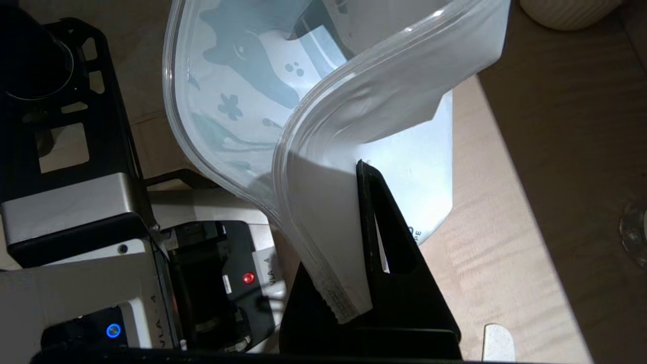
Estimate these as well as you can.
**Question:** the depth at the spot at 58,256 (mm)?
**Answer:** 405mm.

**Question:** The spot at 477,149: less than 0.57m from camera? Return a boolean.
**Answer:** True

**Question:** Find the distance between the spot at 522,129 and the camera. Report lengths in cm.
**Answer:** 27.6cm.

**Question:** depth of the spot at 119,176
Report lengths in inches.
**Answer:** 16.0in.

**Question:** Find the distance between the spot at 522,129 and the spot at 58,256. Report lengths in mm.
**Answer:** 541mm.

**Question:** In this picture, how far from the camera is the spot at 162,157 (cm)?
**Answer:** 112.7cm.

